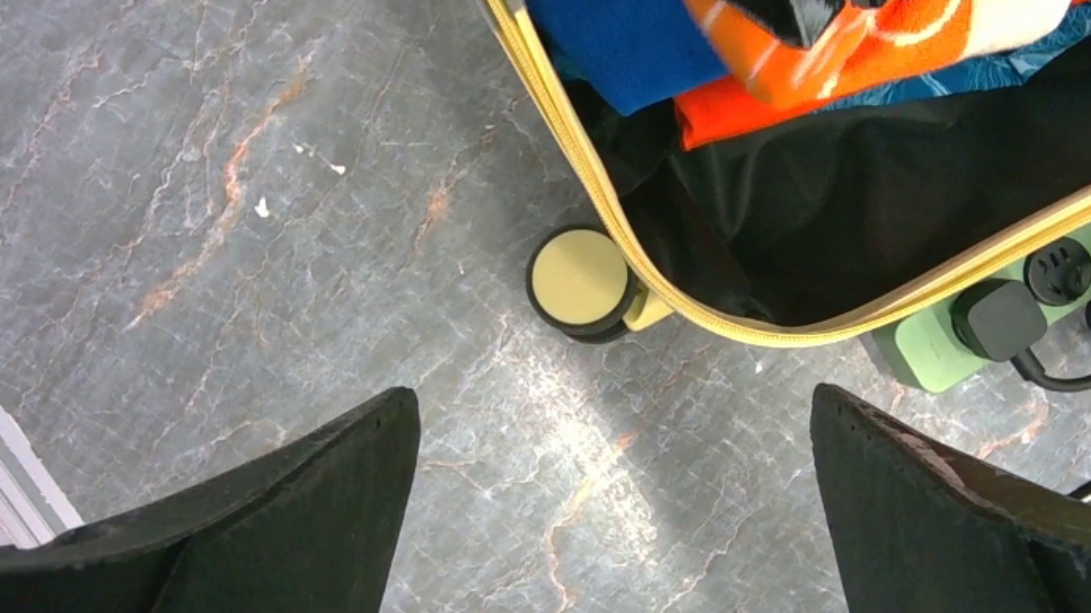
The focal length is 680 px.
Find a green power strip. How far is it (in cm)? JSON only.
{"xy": [931, 363], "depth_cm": 35.7}
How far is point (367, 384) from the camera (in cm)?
38.0
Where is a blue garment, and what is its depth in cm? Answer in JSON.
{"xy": [612, 18], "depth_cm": 29.4}
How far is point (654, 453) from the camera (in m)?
0.386
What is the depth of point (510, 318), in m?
0.379
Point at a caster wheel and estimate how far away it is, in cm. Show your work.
Position in the image: (579, 277)
Edges: (582, 227), (582, 341)
Size in the image = 341 - 227 = 114 px
Physical size ≈ 5.5 cm
Depth = focal length * physical size / size in the image = 680 * 5.5 / 114 = 32.8 cm
